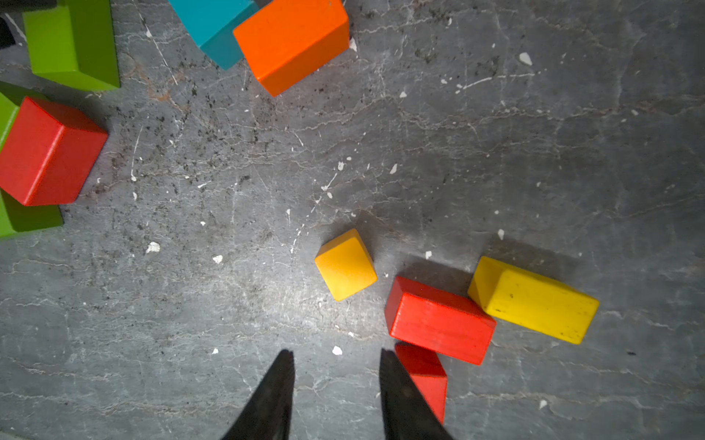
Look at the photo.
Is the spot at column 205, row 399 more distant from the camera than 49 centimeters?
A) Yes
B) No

B

